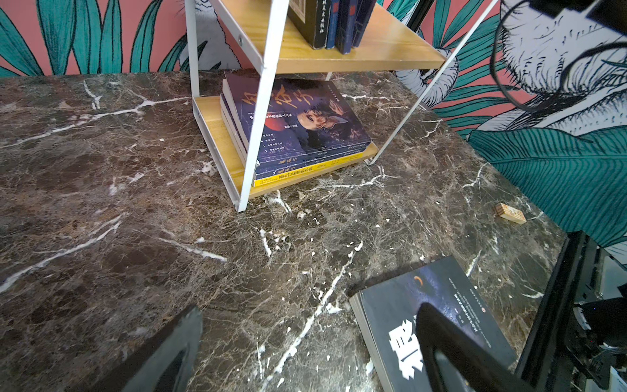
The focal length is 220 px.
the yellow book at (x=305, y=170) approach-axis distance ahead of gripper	26 cm
